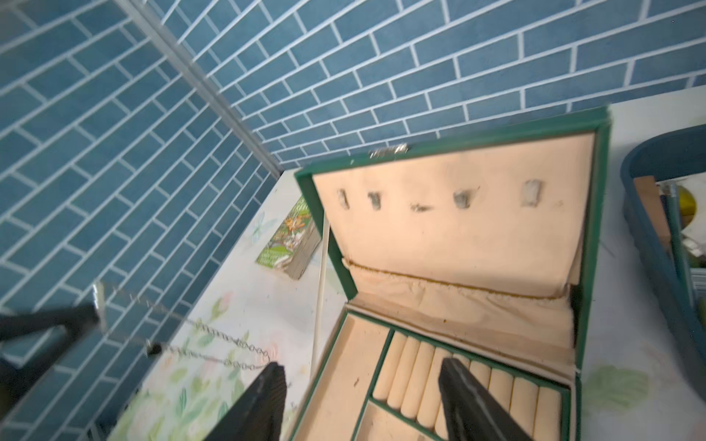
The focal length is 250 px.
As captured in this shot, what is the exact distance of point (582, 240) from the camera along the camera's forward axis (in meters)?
0.156

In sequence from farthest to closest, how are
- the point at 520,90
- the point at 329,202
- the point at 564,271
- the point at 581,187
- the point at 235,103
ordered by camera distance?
the point at 235,103 → the point at 520,90 → the point at 329,202 → the point at 564,271 → the point at 581,187

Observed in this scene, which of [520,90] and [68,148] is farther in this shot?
[68,148]

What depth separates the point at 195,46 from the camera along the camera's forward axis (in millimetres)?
600

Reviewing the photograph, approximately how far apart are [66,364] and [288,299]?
461 millimetres

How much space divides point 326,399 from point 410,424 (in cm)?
9.7

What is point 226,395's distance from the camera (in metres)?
0.403

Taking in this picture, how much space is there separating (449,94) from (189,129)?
0.646 metres

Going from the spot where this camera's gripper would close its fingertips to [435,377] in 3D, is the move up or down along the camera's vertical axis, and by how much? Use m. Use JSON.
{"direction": "down", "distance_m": 0.077}

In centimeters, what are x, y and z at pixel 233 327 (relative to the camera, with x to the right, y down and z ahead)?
(-24.6, 18.5, 49.4)

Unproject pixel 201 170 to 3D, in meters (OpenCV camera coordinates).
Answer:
(-0.425, -0.149, 0.680)

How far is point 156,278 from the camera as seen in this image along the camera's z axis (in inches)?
23.78

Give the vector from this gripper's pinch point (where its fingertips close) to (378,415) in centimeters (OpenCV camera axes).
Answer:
(2.0, 11.4, 14.0)

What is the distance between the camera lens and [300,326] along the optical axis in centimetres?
41.3

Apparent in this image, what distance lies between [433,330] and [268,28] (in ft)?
1.937

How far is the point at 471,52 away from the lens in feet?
1.332

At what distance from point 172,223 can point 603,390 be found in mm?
810

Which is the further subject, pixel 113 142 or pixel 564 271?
pixel 113 142

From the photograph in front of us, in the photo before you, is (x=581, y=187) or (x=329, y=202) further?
(x=329, y=202)

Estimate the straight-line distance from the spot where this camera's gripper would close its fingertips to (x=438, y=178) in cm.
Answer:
14.4

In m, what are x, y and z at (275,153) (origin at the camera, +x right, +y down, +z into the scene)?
(-0.264, -0.232, 0.814)

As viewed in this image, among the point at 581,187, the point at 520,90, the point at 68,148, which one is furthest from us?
the point at 68,148

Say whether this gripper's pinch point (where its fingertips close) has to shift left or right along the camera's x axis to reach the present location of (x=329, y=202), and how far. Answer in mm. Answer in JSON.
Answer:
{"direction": "left", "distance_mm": 30}

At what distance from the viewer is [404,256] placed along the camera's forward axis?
25.6 centimetres

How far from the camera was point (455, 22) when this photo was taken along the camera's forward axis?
1.260 feet

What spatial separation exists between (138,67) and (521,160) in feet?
2.616

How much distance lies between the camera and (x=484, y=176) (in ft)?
0.563
